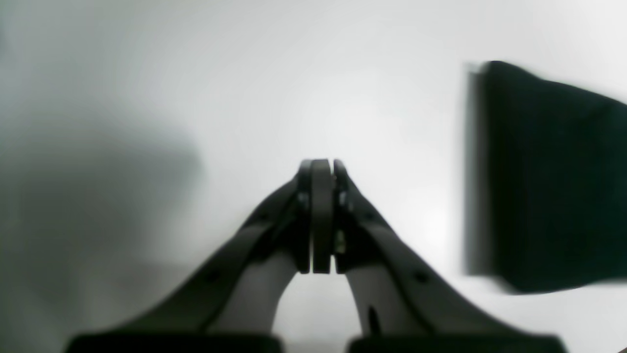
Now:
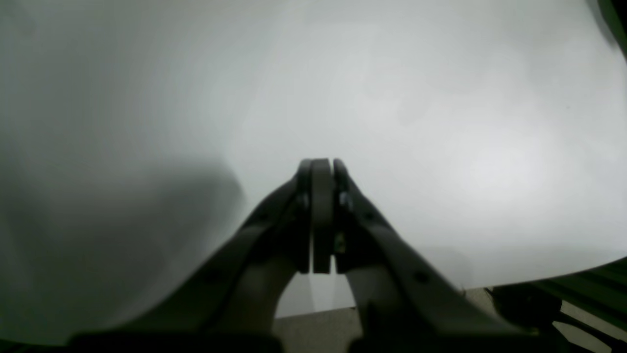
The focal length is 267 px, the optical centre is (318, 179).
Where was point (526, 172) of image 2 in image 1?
hidden
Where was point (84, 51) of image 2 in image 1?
[44, 87]
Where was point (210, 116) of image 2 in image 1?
[172, 190]
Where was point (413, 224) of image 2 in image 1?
[345, 329]
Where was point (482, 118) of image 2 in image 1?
[418, 245]
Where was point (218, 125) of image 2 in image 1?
[179, 200]
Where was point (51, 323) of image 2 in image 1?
out of view
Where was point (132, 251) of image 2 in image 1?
[47, 314]
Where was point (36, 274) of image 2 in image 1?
out of view
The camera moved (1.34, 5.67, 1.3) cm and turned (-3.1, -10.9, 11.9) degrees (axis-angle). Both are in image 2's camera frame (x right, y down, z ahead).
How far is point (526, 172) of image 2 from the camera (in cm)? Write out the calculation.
In image 1: hidden, so can't triangulate
Depth by eye: about 16.4 cm
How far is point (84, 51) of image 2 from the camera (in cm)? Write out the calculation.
In image 1: (44, 87)
Lens distortion: too large to triangulate
Depth by eye: about 18.8 cm
